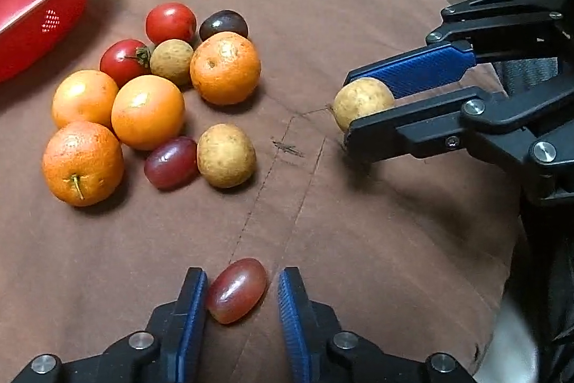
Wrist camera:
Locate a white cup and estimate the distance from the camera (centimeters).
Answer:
I can't spot any white cup.
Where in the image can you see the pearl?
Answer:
There isn't a pearl in this view.
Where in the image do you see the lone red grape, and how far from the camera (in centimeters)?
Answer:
(237, 298), 13.0 centimetres
